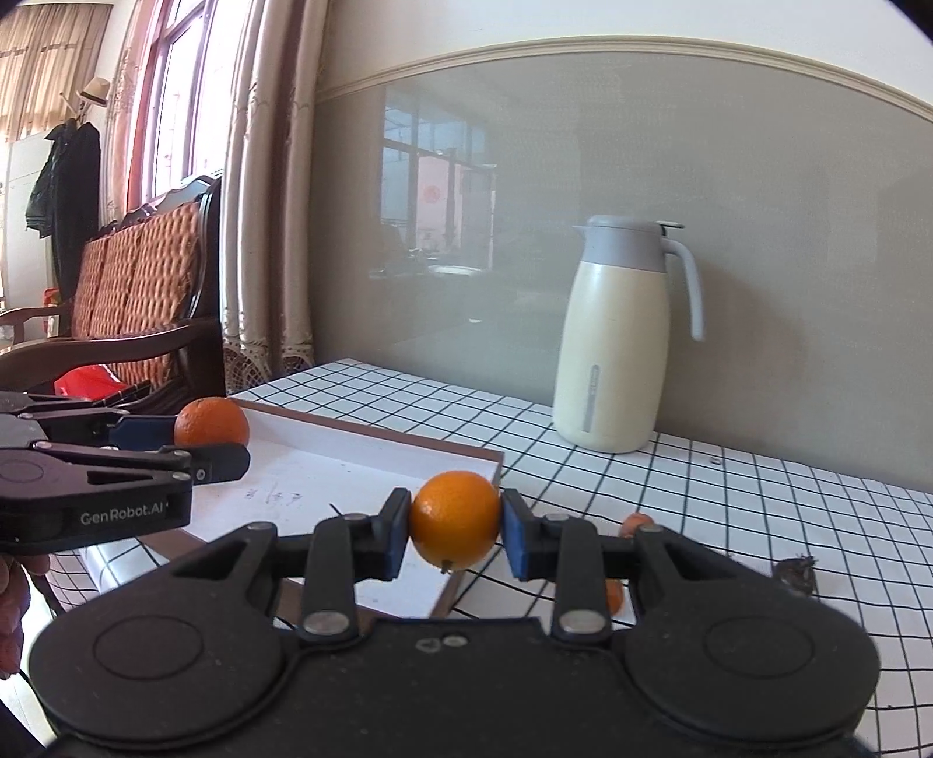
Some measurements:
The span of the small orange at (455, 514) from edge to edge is 2.8 cm.
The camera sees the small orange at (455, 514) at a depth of 12.5 cm.
